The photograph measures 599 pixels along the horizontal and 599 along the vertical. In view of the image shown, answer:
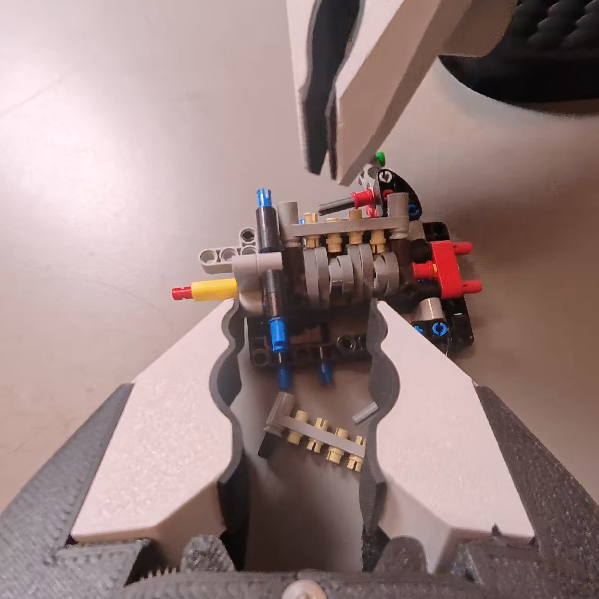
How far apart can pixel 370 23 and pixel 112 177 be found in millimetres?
133

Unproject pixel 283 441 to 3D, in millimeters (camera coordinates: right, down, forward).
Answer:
(-6, 55, 141)

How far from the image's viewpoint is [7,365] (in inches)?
5.87

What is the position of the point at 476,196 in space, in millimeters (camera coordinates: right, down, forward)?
(86, -48, 193)

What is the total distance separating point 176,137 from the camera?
0.199 meters

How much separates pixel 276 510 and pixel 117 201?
0.149 meters

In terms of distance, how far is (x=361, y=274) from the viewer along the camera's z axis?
0.140m

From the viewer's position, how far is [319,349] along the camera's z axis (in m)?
0.146

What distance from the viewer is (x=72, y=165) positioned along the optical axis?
0.190 metres

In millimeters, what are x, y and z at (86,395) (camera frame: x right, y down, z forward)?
(-81, 38, 146)

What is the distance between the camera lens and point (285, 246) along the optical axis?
5.58 inches

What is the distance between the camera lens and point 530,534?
58mm

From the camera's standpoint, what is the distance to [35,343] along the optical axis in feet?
0.503

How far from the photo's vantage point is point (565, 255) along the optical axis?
18.1cm
